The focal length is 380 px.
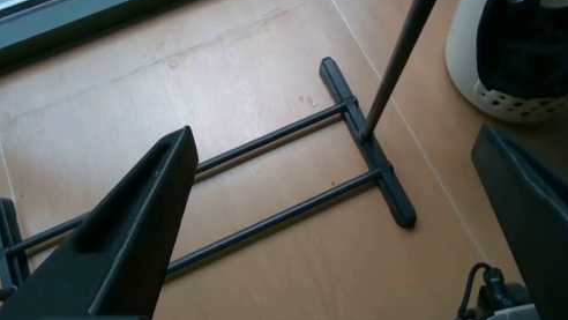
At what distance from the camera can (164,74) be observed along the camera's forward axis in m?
0.927

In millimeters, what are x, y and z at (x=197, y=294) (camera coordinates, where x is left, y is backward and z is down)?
(170, -769, 267)

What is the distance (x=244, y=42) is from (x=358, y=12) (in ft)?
0.991

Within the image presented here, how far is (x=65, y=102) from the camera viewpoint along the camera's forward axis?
35.87 inches

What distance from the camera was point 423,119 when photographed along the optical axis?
2.809ft

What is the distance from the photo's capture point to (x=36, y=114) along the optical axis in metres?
0.905

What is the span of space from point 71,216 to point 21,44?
43.0 cm

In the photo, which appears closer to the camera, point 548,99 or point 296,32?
point 548,99

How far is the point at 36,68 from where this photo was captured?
942 mm

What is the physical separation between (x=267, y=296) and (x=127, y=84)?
0.584m

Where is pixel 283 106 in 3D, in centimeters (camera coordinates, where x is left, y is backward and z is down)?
(0.1, -87.9, -12.3)

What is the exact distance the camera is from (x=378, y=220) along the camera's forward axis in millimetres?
794

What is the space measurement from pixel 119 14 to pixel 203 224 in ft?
1.855

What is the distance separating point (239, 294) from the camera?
0.764 m

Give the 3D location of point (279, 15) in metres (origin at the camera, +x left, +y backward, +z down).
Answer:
(0.010, -0.965, -0.369)

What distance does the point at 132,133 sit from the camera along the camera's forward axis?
2.880ft

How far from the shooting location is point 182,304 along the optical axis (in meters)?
0.765

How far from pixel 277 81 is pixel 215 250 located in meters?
0.408

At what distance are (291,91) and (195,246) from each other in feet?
1.328

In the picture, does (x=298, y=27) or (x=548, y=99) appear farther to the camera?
(x=298, y=27)
